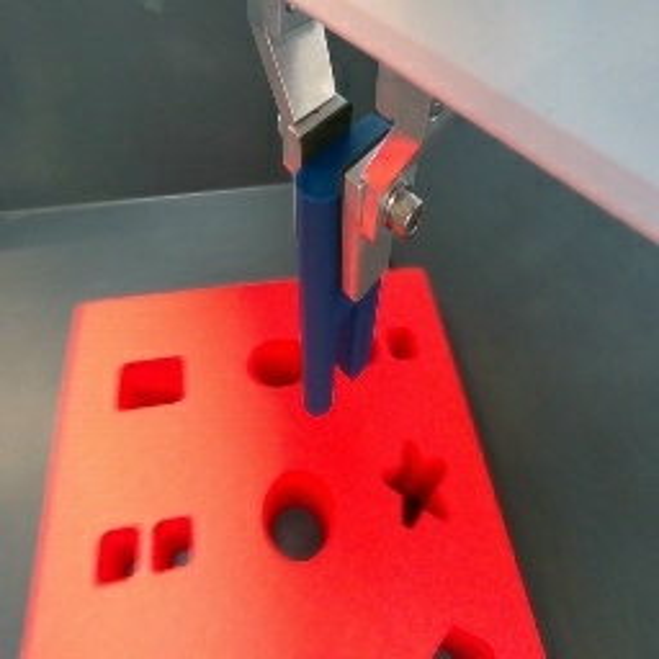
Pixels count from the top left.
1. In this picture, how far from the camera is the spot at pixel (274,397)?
23 centimeters
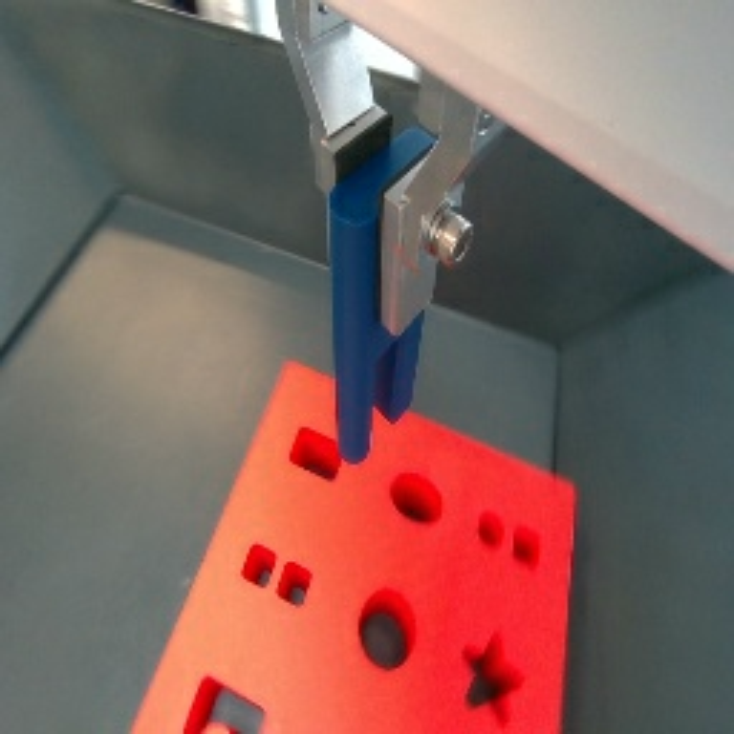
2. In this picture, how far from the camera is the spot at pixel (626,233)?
37 centimeters
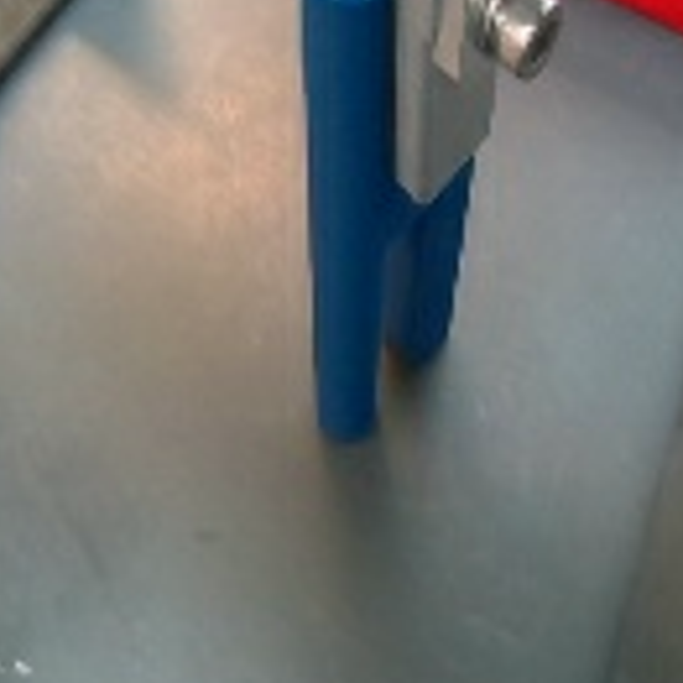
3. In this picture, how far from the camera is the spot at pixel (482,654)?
18 centimeters
